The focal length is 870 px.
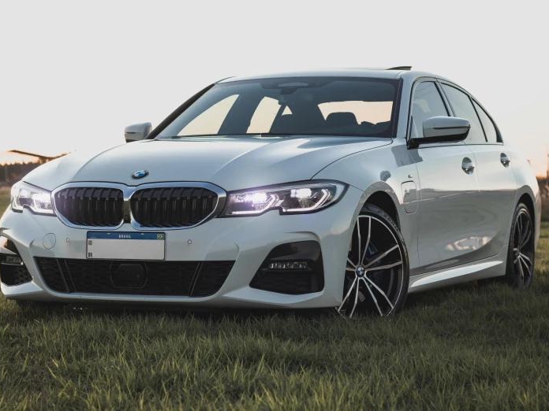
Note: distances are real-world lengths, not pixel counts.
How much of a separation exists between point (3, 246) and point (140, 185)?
106 centimetres

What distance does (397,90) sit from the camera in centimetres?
595

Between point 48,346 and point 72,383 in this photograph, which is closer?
point 72,383

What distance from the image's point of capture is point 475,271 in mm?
6368

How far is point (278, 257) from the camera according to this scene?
4387 millimetres

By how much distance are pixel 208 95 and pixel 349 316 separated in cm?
258

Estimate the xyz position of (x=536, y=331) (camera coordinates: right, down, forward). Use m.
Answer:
(1.40, 0.68, 4.63)

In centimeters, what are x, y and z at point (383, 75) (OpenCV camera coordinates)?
(78, -93, 621)

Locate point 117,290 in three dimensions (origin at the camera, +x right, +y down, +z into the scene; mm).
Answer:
(-833, 455, 4611)

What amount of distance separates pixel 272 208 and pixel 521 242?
375 cm

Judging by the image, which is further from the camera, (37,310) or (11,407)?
(37,310)

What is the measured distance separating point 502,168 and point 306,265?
316 centimetres

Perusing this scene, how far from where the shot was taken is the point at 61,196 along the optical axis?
4776 millimetres

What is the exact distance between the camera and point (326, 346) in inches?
155

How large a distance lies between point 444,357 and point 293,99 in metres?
2.86

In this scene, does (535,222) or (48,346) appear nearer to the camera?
(48,346)

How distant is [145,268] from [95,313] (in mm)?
601

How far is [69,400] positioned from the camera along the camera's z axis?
10.3 ft

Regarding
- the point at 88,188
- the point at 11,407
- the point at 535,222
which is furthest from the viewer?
the point at 535,222

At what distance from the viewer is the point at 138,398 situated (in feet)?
10.2

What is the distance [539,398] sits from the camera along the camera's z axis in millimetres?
3092

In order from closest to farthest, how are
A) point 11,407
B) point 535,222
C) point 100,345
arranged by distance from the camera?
1. point 11,407
2. point 100,345
3. point 535,222

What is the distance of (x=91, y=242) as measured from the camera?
15.1 feet
